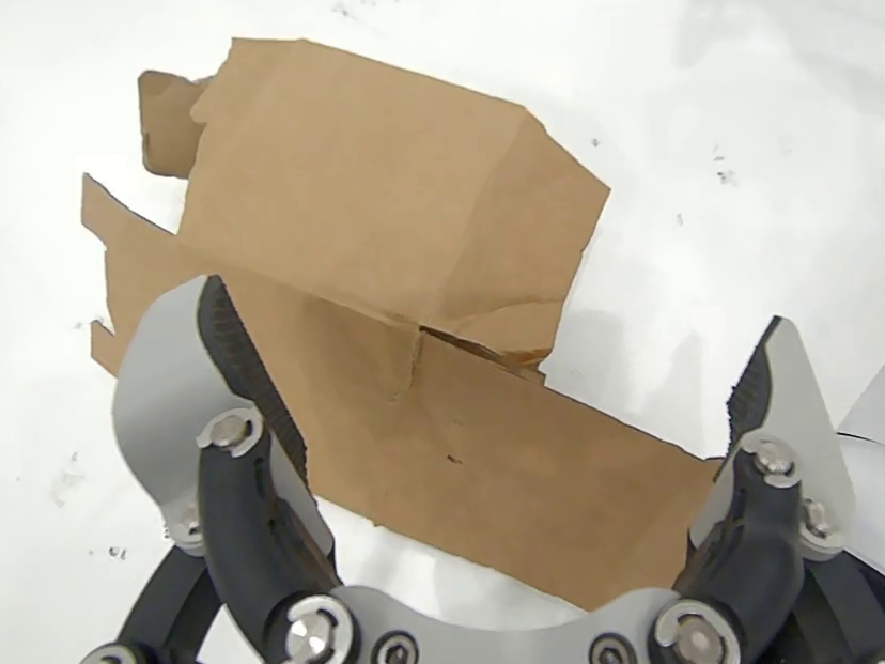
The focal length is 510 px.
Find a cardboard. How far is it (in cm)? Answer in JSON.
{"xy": [337, 169], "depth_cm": 15.3}
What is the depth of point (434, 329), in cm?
13.9
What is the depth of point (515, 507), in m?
0.155
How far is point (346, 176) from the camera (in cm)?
15.2
